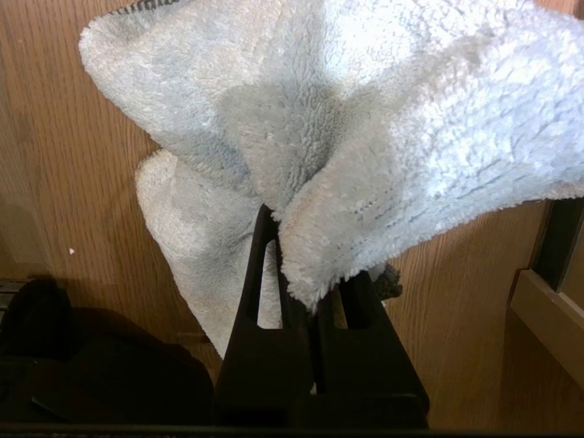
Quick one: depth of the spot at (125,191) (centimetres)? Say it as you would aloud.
forty-four centimetres
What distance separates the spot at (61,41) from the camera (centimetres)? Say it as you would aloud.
thirty-eight centimetres
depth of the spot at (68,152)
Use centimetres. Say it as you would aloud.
forty-three centimetres
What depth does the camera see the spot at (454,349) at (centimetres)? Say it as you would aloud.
forty-four centimetres
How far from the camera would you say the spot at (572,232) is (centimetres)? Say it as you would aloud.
thirty-five centimetres
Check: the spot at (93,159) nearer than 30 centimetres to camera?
no
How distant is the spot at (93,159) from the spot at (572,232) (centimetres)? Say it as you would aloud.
forty-eight centimetres
